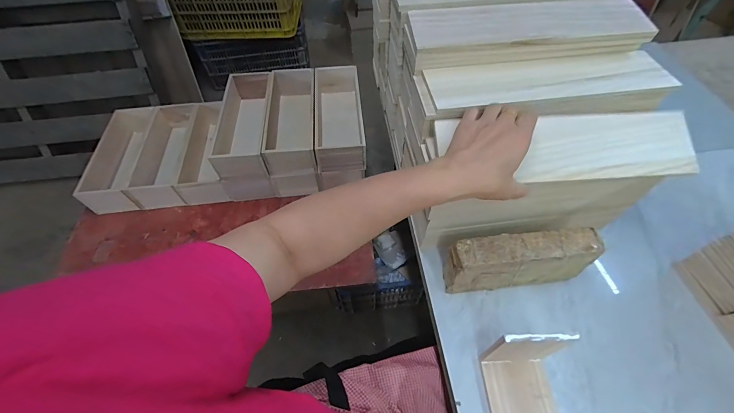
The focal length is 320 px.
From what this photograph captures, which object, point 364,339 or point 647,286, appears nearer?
point 647,286

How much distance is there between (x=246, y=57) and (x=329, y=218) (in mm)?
1871

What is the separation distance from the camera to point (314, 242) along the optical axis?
0.314 m

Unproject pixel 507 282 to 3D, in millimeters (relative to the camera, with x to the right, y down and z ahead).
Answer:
(221, 120, 504)

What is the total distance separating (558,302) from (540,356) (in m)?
0.104

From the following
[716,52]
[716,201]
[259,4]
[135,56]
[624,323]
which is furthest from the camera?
[259,4]

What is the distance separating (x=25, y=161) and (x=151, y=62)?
28.99 inches

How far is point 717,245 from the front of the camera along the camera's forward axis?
464 millimetres

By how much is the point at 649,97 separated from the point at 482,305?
37.5cm

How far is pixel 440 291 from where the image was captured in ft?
1.707

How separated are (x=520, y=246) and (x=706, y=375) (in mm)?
312

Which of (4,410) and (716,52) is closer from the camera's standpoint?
(4,410)

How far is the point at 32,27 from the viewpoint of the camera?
1.121 m

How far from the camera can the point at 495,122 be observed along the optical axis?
374 mm

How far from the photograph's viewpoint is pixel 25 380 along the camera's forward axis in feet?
0.369

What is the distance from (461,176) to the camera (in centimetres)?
33.0

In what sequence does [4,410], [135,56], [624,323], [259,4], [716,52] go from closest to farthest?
[4,410] < [624,323] < [716,52] < [135,56] < [259,4]

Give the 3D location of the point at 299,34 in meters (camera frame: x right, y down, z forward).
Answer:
(-0.365, -0.922, 1.718)

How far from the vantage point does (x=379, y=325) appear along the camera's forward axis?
1.152 meters

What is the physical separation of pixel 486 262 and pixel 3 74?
6.477ft

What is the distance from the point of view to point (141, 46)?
132.5cm

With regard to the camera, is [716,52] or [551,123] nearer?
[551,123]

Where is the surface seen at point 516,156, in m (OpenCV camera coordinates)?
(0.167, -0.056, 0.357)
